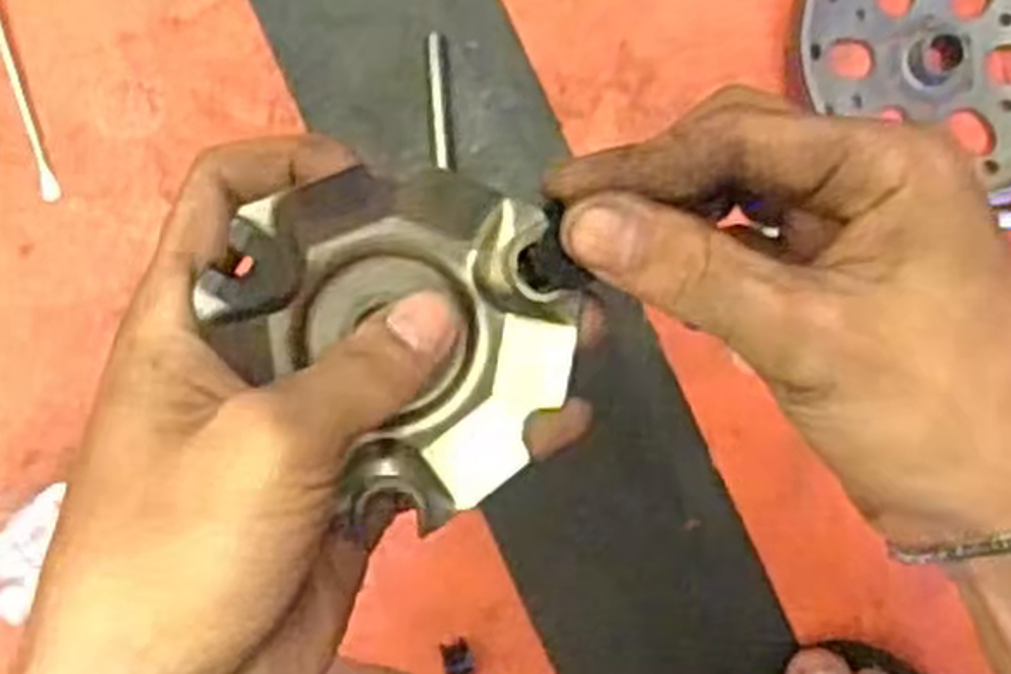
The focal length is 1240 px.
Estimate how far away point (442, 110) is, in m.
0.546
